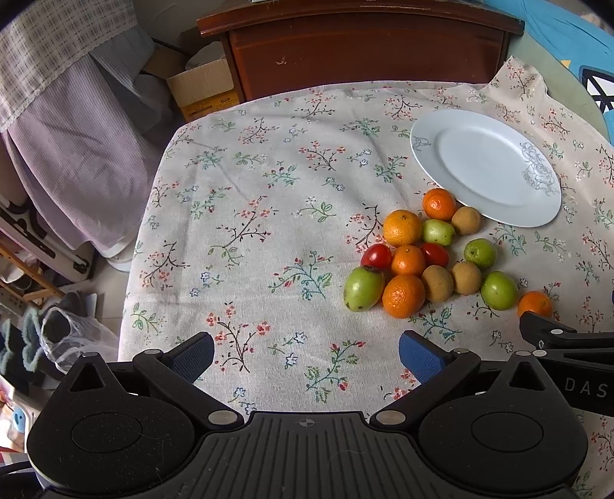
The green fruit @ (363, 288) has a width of 2.7 centimeters.
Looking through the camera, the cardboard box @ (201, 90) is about 44.2 centimeters away.
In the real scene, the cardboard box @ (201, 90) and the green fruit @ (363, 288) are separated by 48.6 centimeters, point to point.
